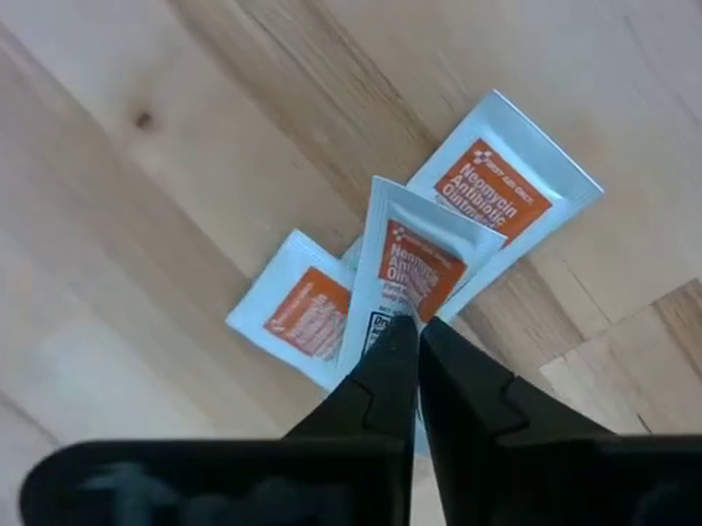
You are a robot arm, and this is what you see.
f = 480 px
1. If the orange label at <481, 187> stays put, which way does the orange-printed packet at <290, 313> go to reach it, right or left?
right
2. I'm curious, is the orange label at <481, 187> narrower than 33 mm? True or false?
true
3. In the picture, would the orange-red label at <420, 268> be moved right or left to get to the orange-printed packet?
left
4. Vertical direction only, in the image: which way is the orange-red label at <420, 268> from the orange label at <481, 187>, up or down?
down
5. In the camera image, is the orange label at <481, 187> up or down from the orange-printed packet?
up
